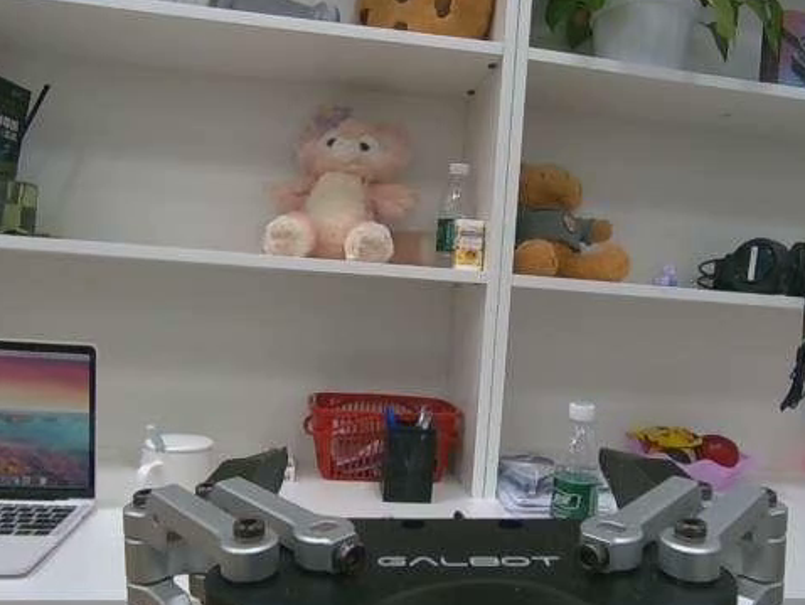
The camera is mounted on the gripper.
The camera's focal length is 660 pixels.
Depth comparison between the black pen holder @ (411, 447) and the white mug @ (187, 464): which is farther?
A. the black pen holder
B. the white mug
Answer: A
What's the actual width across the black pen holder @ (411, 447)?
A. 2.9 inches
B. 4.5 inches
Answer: A
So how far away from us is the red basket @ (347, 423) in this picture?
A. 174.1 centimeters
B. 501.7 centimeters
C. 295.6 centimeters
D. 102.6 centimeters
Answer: D
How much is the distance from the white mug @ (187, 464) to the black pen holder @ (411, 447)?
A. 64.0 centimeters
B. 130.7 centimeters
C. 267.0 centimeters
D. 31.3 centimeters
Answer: D
